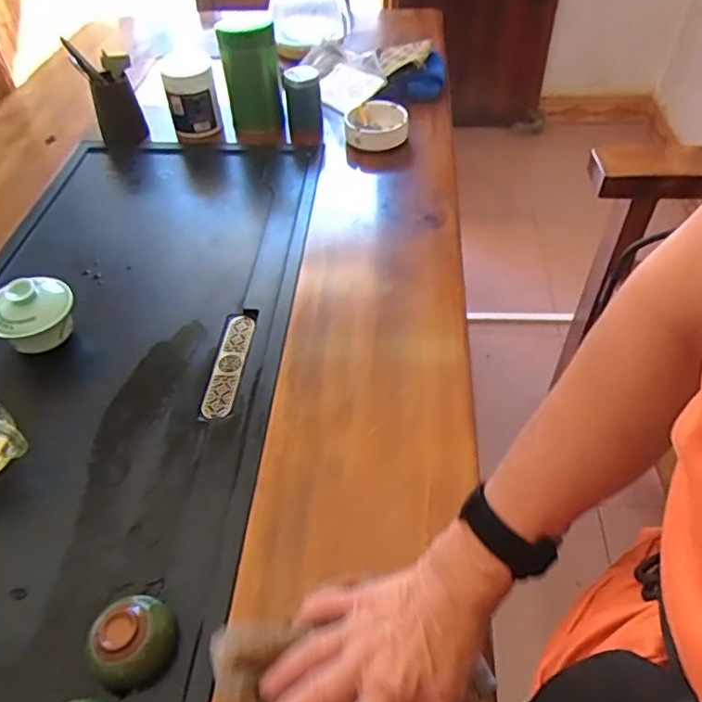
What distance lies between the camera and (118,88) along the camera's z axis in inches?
36.17

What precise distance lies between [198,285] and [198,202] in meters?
0.19

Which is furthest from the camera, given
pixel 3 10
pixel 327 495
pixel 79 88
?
pixel 3 10

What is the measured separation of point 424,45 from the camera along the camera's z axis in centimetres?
110.4

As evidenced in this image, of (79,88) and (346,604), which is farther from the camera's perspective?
(79,88)

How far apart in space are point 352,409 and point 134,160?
1.962ft

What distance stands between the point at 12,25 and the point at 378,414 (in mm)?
1842

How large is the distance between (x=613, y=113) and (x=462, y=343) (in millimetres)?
2307

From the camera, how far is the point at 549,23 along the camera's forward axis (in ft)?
7.76

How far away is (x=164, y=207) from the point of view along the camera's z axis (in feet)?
2.85

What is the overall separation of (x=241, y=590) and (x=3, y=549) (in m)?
0.22

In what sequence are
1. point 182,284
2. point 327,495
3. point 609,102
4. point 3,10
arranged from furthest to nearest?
point 609,102
point 3,10
point 182,284
point 327,495

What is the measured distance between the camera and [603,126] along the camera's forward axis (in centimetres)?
250.7

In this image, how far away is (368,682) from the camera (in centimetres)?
38.6

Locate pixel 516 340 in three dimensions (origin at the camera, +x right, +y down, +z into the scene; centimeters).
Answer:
(45.2, -2.8, 163.1)

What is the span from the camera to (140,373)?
0.65 meters

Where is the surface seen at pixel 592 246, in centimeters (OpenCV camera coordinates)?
(87.2, -37.9, 216.5)

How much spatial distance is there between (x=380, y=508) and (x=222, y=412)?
0.20 m

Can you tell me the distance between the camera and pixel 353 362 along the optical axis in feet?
2.13

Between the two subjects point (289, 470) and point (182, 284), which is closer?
point (289, 470)

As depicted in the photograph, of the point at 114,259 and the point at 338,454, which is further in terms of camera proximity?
the point at 114,259

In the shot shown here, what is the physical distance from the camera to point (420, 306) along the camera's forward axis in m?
0.71

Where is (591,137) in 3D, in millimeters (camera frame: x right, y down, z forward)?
(1004, -891, 2503)
